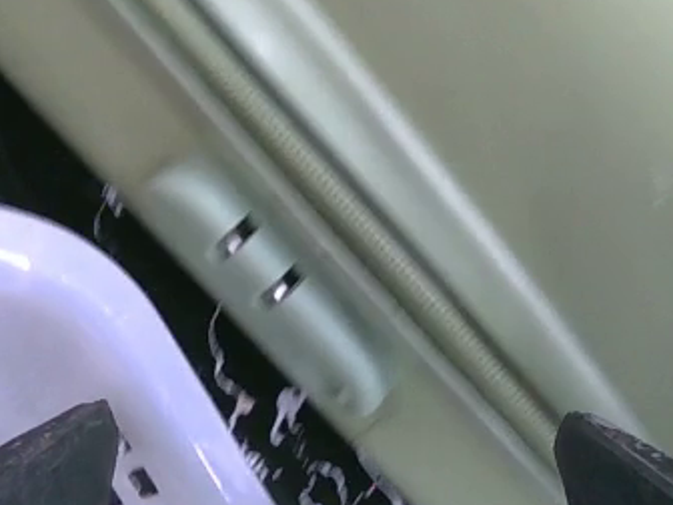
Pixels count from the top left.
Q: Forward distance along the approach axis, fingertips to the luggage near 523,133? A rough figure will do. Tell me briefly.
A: About 4 cm.
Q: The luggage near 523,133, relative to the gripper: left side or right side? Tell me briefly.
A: The luggage near 523,133? right.
